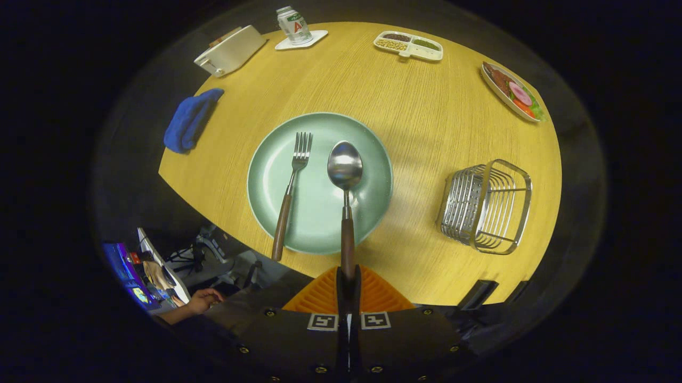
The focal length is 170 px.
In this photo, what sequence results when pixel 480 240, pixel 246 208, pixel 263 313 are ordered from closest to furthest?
pixel 263 313 < pixel 480 240 < pixel 246 208

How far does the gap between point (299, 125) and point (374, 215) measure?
191mm

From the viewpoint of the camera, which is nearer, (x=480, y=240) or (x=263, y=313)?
(x=263, y=313)

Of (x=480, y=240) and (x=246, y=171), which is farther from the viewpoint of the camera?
(x=246, y=171)

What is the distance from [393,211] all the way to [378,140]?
0.371 ft

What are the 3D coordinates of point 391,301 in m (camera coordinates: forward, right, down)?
(0.084, 0.028, 0.070)

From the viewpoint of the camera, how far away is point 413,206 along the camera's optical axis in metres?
0.232

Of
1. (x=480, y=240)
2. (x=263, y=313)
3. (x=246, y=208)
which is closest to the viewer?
(x=263, y=313)

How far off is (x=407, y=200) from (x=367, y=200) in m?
0.056

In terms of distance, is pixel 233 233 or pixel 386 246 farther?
pixel 233 233

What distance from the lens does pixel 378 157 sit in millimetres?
227

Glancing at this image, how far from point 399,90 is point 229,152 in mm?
350

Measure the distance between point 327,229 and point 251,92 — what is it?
0.383 metres

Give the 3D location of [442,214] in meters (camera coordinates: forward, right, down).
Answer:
(0.210, 0.131, 0.024)

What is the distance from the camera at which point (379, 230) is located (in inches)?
9.41

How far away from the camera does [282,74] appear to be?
0.905ft

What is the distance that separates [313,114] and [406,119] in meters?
0.143

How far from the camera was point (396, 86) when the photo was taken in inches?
9.42

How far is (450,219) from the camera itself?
0.188m

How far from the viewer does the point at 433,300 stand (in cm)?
21.7

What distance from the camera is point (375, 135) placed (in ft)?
0.693

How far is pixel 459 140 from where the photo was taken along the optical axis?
22.1 cm

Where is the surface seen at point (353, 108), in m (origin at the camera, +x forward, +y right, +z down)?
(0.250, 0.013, -0.168)
